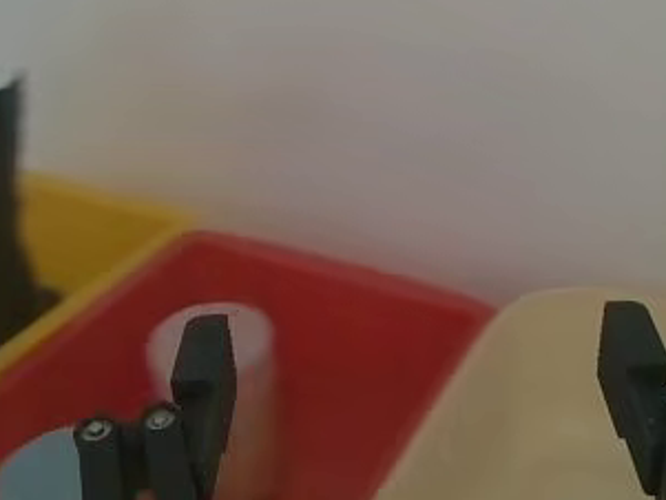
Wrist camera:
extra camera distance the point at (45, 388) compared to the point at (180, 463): 24.3cm
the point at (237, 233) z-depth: 50.6cm
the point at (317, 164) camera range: 45.2cm
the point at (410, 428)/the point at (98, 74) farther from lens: the point at (98, 74)
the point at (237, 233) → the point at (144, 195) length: 6.7cm
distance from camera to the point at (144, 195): 52.9cm
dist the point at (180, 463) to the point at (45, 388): 26.4cm
